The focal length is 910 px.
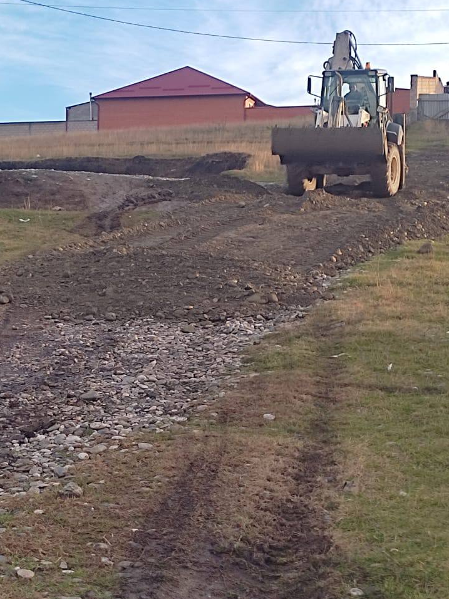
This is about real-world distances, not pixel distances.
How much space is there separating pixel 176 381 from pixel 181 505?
9.88 ft

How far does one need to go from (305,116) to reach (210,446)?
151ft

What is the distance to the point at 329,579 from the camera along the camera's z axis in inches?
183

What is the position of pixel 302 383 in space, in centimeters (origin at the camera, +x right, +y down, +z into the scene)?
(71, 77, 832)

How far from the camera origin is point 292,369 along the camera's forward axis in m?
8.80

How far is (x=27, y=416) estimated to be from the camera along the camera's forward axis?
25.0 feet

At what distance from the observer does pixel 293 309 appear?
11562mm

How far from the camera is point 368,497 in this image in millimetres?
5681

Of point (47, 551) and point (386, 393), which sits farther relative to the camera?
point (386, 393)

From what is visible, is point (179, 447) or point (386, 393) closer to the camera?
point (179, 447)

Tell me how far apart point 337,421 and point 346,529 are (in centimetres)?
206

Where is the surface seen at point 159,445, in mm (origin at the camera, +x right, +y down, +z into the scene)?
(-475, 1077, 6703)

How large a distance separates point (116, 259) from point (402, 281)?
14.7 feet

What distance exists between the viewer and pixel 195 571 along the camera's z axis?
189 inches

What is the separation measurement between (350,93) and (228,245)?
8101 millimetres

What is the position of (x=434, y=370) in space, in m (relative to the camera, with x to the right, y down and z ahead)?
(1.99, 0.67, 8.64)

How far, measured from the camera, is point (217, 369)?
9.00m

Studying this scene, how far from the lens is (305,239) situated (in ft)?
52.2

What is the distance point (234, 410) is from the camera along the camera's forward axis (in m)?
7.58

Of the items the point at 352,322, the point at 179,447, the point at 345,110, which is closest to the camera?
the point at 179,447

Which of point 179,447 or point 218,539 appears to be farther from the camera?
point 179,447

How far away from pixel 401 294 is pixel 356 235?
169 inches

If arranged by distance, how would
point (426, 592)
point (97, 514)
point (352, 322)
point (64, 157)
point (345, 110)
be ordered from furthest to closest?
1. point (64, 157)
2. point (345, 110)
3. point (352, 322)
4. point (97, 514)
5. point (426, 592)
